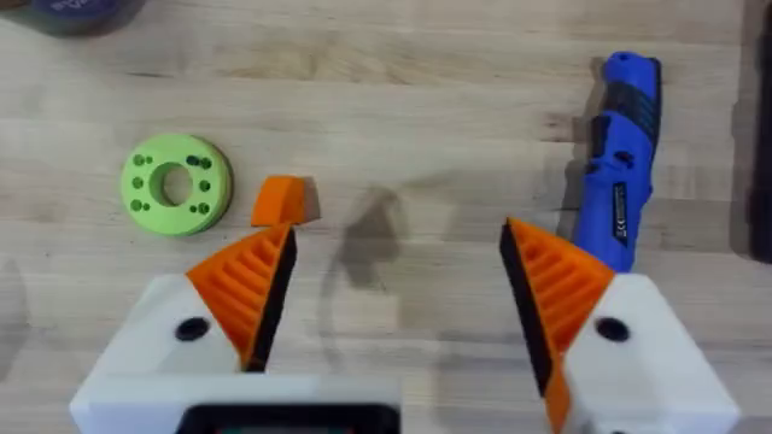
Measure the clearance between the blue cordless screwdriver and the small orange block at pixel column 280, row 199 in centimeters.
21.7cm
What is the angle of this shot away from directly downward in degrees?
2°
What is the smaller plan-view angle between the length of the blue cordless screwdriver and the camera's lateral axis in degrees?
80°
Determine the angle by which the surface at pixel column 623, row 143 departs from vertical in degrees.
73°
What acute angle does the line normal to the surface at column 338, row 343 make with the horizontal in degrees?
90°
